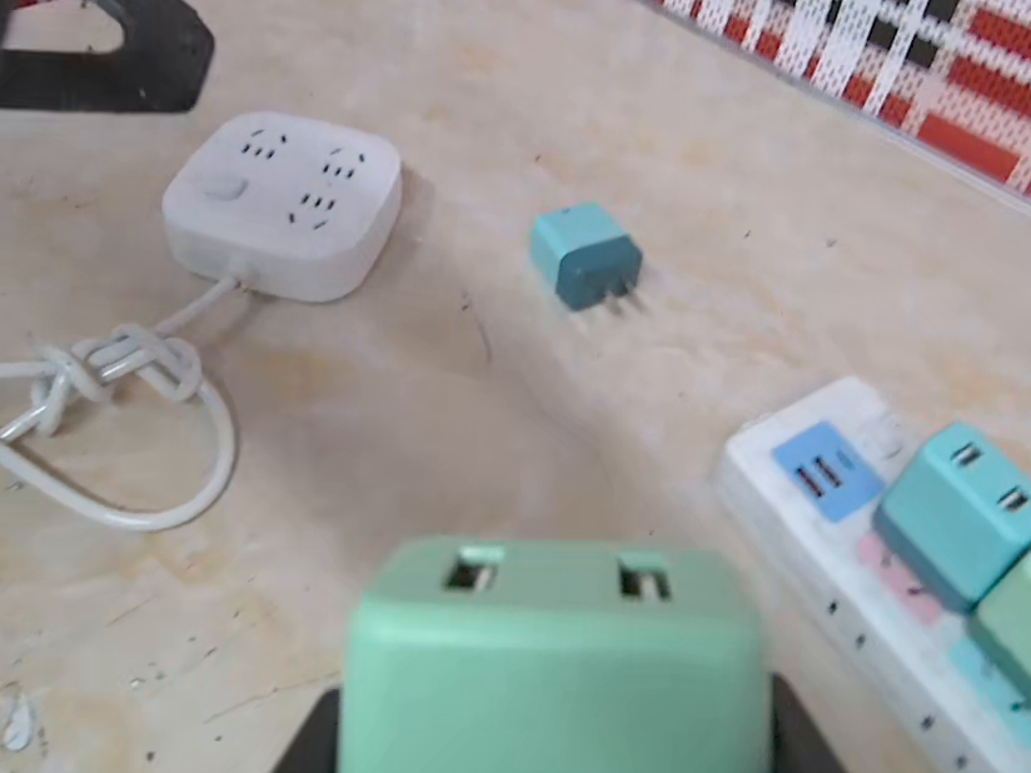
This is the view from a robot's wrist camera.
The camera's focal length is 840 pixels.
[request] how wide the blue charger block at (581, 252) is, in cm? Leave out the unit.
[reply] 4.4
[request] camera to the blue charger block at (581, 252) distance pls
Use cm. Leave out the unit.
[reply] 40.3
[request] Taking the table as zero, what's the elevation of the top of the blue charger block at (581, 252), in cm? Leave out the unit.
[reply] 2.7
